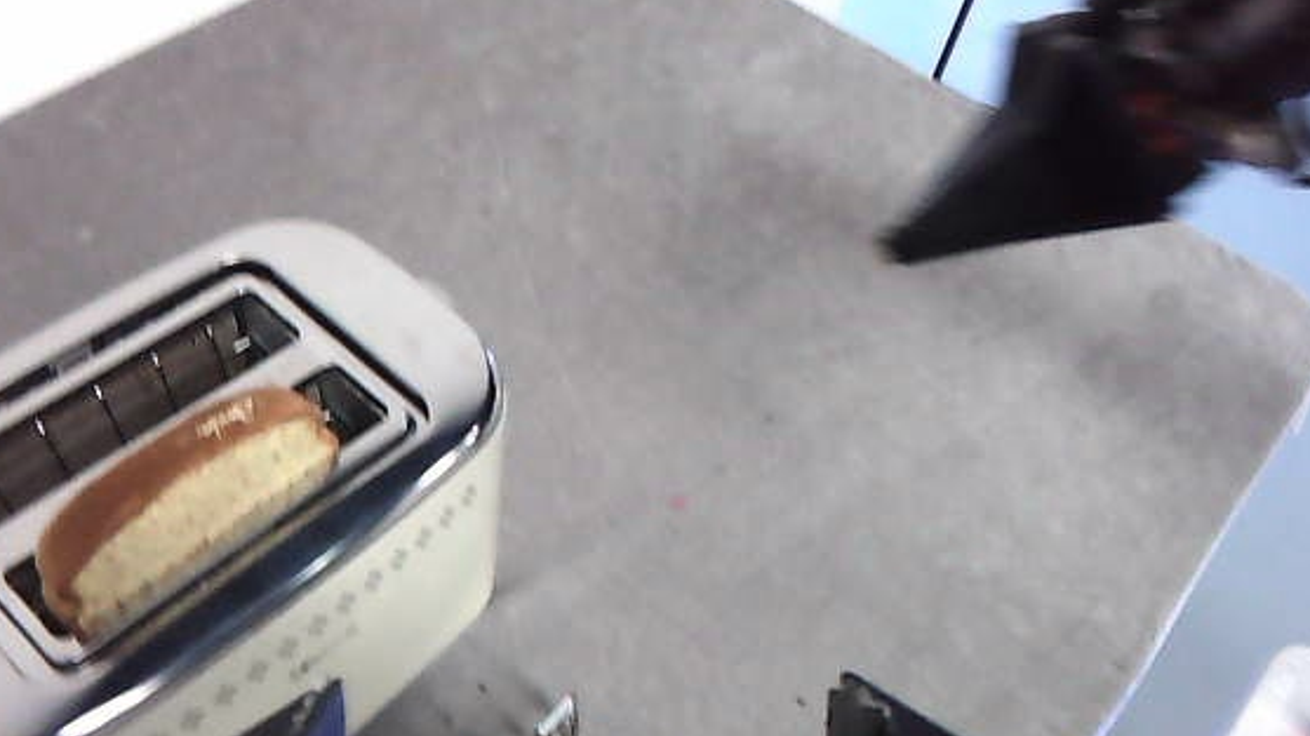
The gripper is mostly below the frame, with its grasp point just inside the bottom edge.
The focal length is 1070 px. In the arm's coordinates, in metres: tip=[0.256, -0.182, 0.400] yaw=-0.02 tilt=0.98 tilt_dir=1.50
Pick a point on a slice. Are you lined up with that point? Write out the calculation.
Slice: at (250, 455)
Going straight down, the gripper lands: below the image
Offset right in the image ≈ -0.102 m
Offset up in the image ≈ 0.165 m
Image right, in the arm's axes = (cos(yaw), sin(yaw)) = (cos(-0.02), sin(-0.02)) = (1.000, -0.020)
Image up, in the arm's axes = (-sin(yaw), cos(yaw)) = (0.020, 1.000)
Move = offset right × image right + offset up × image up = -0.102 × (1.000, -0.020) + 0.165 × (0.020, 1.000) = (-0.099, 0.167) m
New position = tip + move = (0.256, -0.182) + (-0.099, 0.167) = (0.157, -0.015) m
Distance to move = √((-0.099)² + 0.167²) = 0.194 m
Lined up (within 0.02 m)? 0.194 ≥ 0.02, so no
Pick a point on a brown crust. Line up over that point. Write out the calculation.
Brown crust: at (125, 490)
Going straight down, the gripper lands: below the image
Offset right in the image ≈ -0.132 m
Offset up in the image ≈ 0.137 m
Image right, in the arm's axes = (cos(yaw), sin(yaw)) = (cos(-0.02), sin(-0.02)) = (1.000, -0.020)
Image up, in the arm's axes = (-sin(yaw), cos(yaw)) = (0.020, 1.000)
Move = offset right × image right + offset up × image up = -0.132 × (1.000, -0.020) + 0.137 × (0.020, 1.000) = (-0.129, 0.140) m
New position = tip + move = (0.256, -0.182) + (-0.129, 0.140) = (0.127, -0.042) m
Distance to move = √((-0.129)² + 0.140²) = 0.190 m
Lined up already (within 0.02 m)? 0.190 ≥ 0.02, so no
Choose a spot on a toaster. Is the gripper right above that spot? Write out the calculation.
Toaster: at (41, 725)
Going straight down, the gripper lands: below the image
Offset right in the image ≈ -0.160 m
Offset up in the image ≈ 0.084 m
Image right, in the arm's axes = (cos(yaw), sin(yaw)) = (cos(-0.02), sin(-0.02)) = (1.000, -0.020)
Image up, in the arm's axes = (-sin(yaw), cos(yaw)) = (0.020, 1.000)
Move = offset right × image right + offset up × image up = -0.160 × (1.000, -0.020) + 0.084 × (0.020, 1.000) = (-0.158, 0.087) m
New position = tip + move = (0.256, -0.182) + (-0.158, 0.087) = (0.098, -0.095) m
Distance to move = √((-0.158)² + 0.087²) = 0.180 m
Lined up (within 0.02 m)? 0.180 ≥ 0.02, so no
